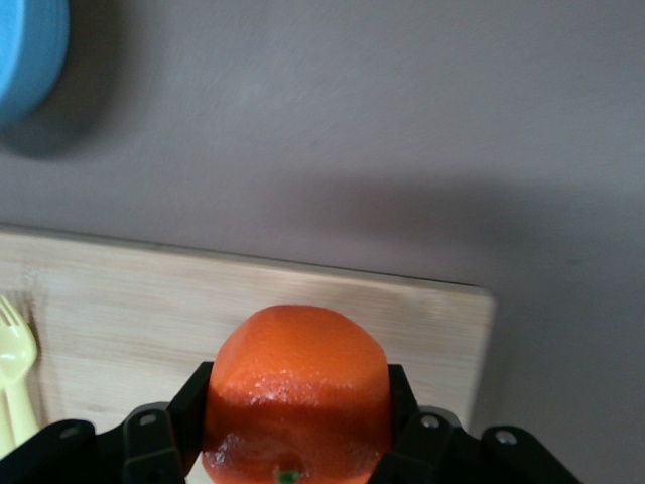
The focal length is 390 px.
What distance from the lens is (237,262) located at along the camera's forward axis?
0.698 ft

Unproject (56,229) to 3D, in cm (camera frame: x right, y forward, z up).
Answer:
(-16.0, 23.1, 1.0)

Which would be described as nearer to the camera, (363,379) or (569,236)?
(363,379)

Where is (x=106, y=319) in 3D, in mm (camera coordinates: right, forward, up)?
(-128, 227, -42)

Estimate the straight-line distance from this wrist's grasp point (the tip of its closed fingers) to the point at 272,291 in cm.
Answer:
6.4

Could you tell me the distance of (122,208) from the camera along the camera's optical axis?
22.3 cm

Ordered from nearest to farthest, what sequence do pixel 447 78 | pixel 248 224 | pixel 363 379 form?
pixel 363 379 → pixel 447 78 → pixel 248 224

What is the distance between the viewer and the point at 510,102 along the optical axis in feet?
0.63

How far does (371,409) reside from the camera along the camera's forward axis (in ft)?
0.40

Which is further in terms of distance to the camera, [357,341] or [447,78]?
[447,78]

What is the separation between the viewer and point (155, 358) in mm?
230

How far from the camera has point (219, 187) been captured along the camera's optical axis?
215mm

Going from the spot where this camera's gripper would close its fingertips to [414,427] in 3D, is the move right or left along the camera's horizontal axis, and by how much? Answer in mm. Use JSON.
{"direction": "right", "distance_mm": 36}

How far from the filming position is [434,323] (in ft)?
0.68

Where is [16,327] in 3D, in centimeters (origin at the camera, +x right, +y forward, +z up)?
(-18.2, 22.8, -4.8)

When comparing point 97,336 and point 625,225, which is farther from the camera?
point 97,336

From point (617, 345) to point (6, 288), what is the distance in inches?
13.82

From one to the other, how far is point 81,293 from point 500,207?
0.24 metres

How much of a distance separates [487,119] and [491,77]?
0.065ft

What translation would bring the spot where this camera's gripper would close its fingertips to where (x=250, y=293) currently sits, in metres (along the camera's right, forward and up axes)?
(-0.031, 0.050, 0.036)

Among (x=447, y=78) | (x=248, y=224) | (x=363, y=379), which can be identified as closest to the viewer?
(x=363, y=379)

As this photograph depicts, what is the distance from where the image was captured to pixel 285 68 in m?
0.20

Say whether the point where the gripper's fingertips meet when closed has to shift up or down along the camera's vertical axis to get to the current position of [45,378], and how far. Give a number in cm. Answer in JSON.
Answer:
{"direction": "down", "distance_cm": 2.0}

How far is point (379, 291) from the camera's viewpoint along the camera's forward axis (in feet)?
0.68

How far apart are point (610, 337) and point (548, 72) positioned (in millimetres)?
145

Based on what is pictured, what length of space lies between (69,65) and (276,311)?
179mm

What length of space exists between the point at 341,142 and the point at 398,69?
0.04 metres
